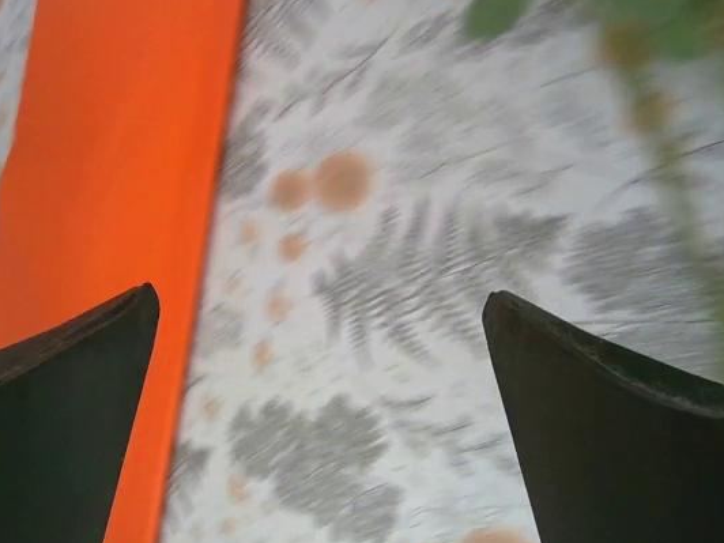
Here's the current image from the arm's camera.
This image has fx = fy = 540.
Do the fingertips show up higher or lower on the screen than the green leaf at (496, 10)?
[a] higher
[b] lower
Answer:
b
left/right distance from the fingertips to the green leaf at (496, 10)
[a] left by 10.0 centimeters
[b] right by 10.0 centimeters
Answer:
b
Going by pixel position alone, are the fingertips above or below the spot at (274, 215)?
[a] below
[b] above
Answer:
a
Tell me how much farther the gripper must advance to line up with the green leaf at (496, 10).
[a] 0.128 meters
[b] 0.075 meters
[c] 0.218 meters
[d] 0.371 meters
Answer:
c
